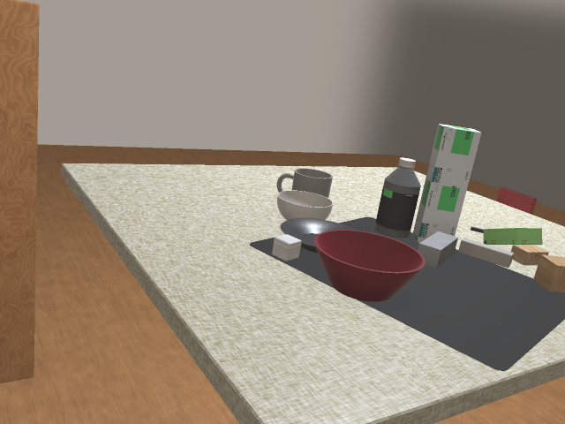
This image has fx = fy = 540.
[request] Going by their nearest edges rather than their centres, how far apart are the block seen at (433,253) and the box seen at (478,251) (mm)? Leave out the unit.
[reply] 19
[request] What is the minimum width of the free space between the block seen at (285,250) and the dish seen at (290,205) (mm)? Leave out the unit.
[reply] 136
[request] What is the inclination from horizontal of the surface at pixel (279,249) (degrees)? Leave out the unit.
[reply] 90
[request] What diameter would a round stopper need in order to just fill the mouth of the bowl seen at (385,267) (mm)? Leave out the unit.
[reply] 151
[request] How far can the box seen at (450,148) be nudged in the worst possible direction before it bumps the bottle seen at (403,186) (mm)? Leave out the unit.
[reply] 7
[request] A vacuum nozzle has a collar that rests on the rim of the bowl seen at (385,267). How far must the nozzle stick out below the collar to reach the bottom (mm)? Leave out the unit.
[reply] 57
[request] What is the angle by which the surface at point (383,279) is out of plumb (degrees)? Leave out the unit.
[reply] 28
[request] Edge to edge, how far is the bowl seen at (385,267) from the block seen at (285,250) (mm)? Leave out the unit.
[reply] 50
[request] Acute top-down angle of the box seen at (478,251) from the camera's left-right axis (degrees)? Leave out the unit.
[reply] 33
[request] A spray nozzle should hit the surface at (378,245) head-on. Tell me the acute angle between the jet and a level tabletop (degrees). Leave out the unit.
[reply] 28
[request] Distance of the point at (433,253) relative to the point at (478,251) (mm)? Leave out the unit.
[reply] 132
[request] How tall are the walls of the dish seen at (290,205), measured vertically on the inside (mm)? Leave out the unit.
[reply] 39
